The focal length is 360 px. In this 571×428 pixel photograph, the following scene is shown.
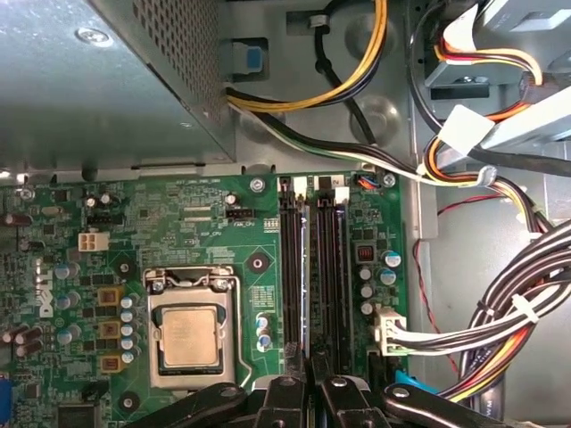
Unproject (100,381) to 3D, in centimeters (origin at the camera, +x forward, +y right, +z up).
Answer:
(19.5, -10.3, -9.1)

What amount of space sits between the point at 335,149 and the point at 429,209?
0.065 metres

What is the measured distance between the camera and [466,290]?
20.9cm

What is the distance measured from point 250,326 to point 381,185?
104 mm

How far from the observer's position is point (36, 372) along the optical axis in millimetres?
199

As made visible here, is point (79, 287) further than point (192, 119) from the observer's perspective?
Yes

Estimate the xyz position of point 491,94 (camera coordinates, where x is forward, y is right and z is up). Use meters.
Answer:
(0.202, 0.119, 0.072)

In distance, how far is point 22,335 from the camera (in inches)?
7.44

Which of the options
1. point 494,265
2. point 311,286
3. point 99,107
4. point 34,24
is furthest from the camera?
point 494,265

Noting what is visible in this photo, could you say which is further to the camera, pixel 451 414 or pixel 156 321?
pixel 156 321

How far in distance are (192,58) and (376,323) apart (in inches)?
5.83

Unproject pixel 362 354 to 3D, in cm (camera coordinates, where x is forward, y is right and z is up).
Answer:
(19.1, 4.3, -7.4)

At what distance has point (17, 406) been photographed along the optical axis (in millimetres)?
198

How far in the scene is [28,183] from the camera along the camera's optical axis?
0.674 feet

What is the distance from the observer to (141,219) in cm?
20.0

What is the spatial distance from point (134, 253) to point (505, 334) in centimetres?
18.5

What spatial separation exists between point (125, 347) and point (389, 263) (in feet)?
0.488

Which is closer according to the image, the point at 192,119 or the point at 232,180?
the point at 192,119

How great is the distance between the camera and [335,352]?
0.188m

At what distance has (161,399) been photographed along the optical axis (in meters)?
0.195

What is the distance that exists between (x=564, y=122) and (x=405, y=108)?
4.51 inches

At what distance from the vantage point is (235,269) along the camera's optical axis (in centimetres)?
19.7

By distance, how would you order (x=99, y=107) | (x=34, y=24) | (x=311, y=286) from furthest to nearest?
1. (x=311, y=286)
2. (x=99, y=107)
3. (x=34, y=24)
